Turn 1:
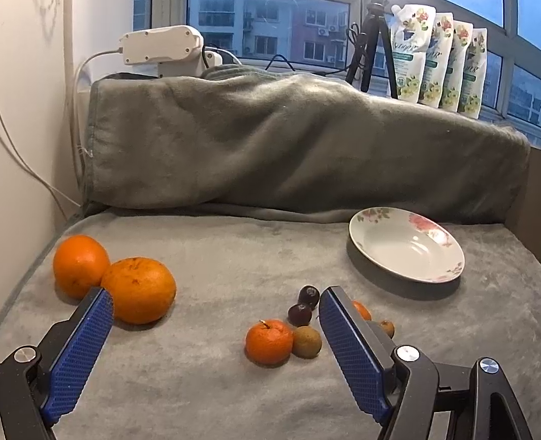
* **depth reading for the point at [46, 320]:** 24.0 centimeters.
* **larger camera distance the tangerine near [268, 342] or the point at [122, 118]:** The point at [122, 118].
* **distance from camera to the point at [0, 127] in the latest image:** 22.6 centimeters.
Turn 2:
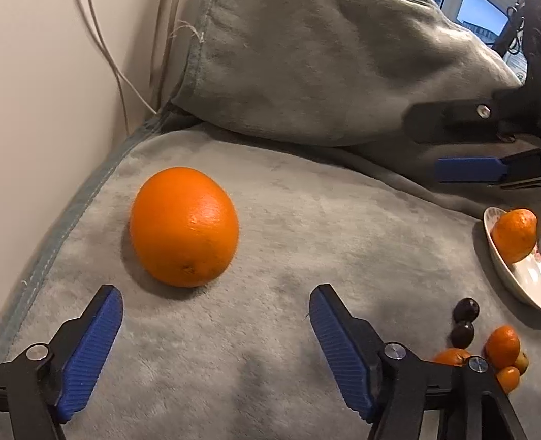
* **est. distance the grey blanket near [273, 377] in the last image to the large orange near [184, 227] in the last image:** 9.4 centimeters.
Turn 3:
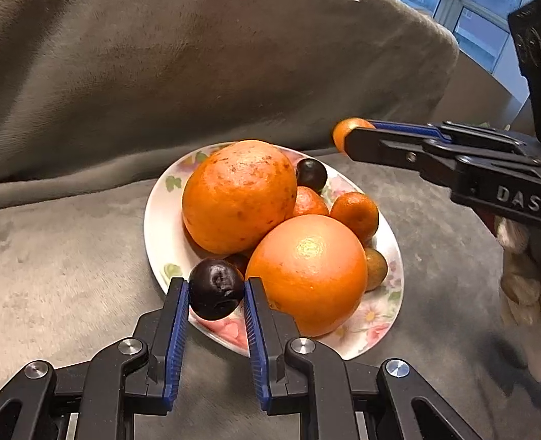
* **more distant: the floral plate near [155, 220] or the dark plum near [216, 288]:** The floral plate.
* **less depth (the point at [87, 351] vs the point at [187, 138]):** The point at [87, 351].
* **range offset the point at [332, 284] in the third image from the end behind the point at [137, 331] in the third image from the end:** 10.0 centimeters.
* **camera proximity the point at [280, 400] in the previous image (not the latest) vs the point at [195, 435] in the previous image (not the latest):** The point at [195, 435] in the previous image (not the latest).
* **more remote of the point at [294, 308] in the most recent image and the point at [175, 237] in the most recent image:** The point at [175, 237] in the most recent image.
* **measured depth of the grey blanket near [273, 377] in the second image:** 15.5 centimeters.
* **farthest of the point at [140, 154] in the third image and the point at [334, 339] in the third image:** The point at [140, 154] in the third image.
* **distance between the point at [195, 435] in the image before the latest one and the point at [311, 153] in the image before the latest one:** 29.5 centimeters.
